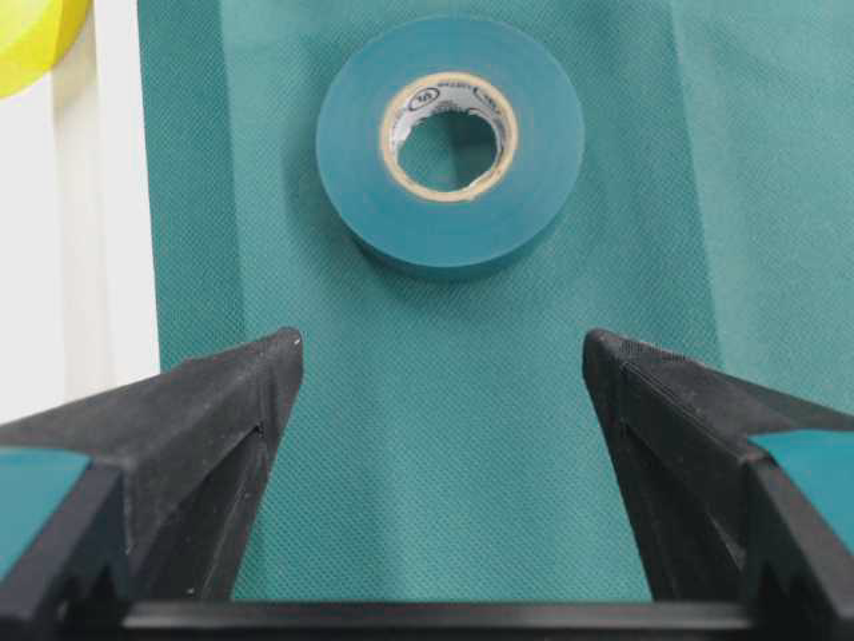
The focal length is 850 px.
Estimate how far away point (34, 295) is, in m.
0.244
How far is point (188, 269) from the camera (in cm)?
24.4
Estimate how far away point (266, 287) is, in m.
0.242
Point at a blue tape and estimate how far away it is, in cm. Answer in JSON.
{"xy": [431, 239], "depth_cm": 22.4}
